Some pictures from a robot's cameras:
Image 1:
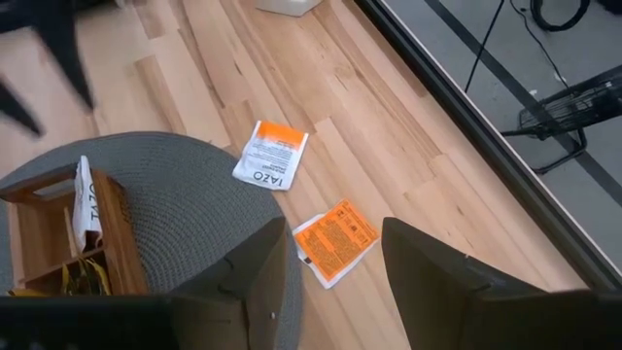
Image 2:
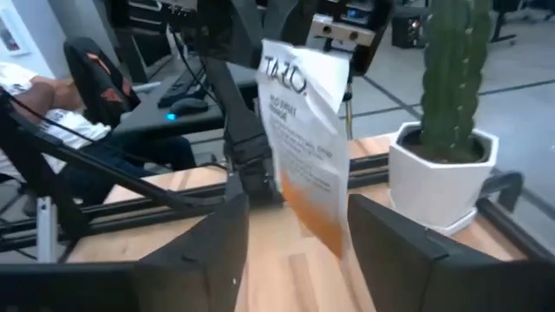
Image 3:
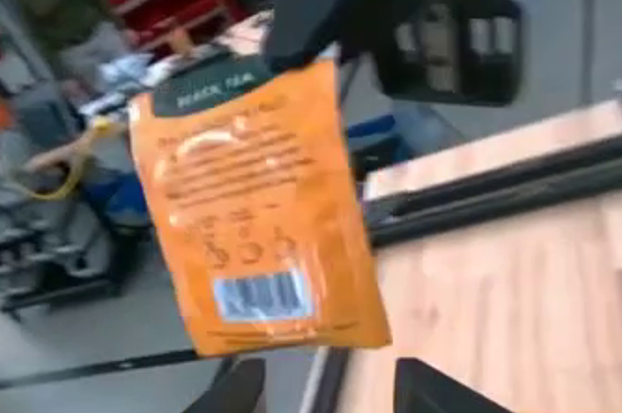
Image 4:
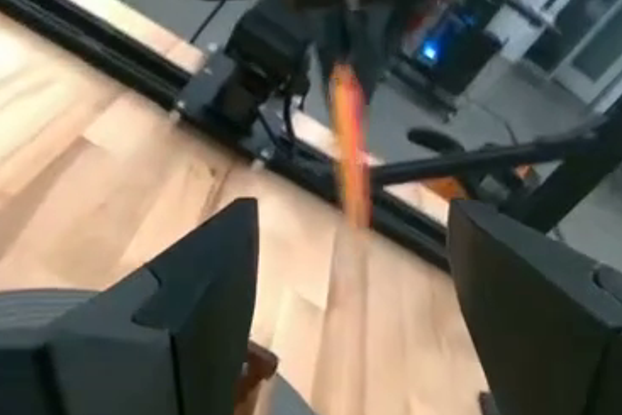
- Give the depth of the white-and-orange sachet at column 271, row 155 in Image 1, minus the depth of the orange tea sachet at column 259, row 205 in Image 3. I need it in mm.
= 204
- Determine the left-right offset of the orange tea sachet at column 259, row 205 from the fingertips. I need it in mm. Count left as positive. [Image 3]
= 15
